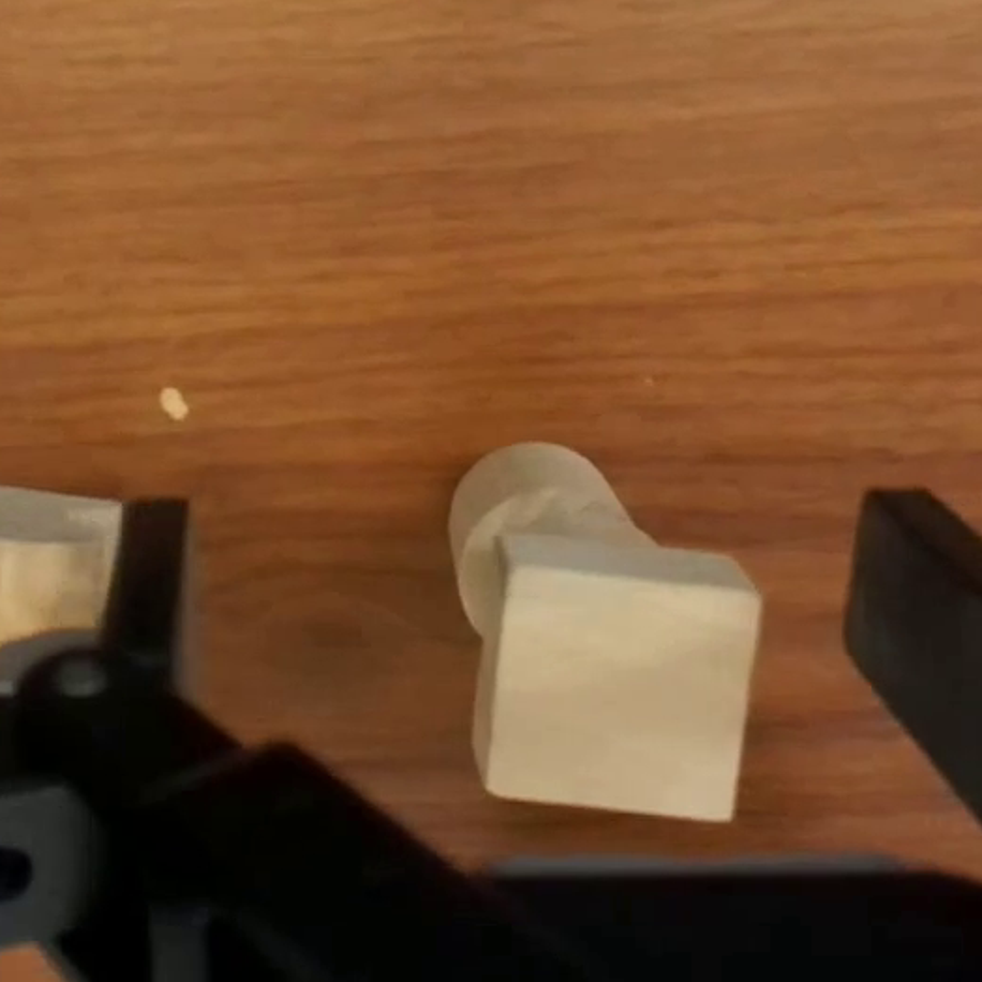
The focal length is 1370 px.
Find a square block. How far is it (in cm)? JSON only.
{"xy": [613, 684], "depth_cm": 17.6}
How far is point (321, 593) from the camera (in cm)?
24.5
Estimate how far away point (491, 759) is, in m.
0.18
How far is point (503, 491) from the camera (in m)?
0.22
